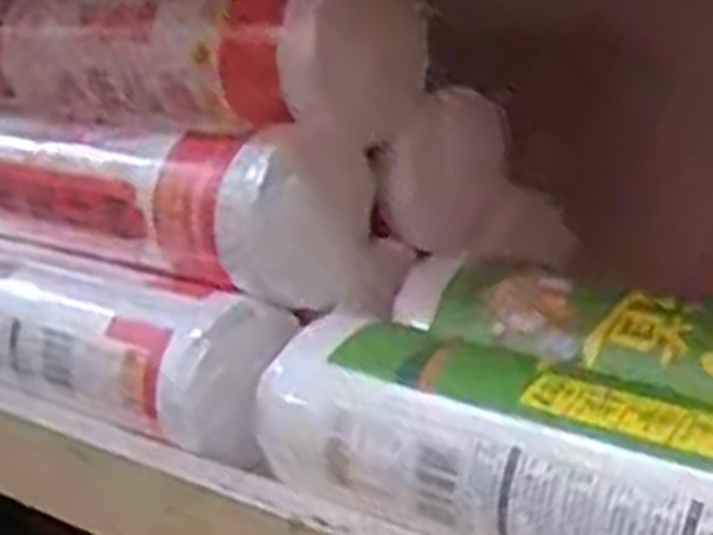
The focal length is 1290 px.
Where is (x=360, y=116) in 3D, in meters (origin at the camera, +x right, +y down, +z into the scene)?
(0.002, -0.055, 0.484)

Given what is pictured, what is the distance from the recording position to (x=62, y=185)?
1.726 feet

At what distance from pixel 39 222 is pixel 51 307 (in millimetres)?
49

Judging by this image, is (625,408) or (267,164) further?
(267,164)

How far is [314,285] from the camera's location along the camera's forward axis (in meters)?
0.50

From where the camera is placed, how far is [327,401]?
0.42 metres

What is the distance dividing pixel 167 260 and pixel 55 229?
0.08 m

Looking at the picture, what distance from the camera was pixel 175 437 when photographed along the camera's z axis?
47.4cm

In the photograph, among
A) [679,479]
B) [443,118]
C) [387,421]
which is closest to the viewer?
[679,479]

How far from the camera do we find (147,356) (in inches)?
18.68

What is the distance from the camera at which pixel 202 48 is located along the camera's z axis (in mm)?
513

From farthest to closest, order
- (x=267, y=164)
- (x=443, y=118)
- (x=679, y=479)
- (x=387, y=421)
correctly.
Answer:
(x=443, y=118) > (x=267, y=164) > (x=387, y=421) > (x=679, y=479)

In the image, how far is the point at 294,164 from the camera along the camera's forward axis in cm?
46.5

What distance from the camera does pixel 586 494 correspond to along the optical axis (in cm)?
35.7

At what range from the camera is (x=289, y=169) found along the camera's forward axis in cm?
46.3

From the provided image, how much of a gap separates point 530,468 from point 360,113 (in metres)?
0.17

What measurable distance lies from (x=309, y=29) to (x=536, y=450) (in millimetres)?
186

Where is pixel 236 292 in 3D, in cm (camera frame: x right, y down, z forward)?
(-4.4, 1.0, 47.7)

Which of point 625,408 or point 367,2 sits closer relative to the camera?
point 625,408

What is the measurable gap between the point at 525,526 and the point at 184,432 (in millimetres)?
154

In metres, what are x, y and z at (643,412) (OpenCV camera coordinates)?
(0.082, 0.041, 0.361)

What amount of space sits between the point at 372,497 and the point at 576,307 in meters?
0.10
